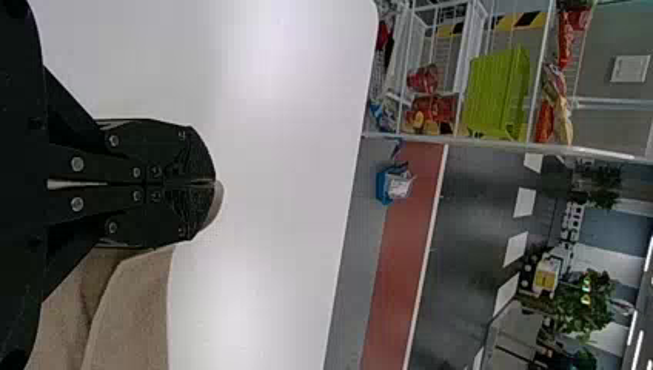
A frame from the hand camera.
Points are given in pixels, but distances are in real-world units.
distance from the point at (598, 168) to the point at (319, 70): 14.11 m
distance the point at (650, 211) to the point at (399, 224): 12.19 m
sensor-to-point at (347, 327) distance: 2.32 m
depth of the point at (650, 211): 10.31 m
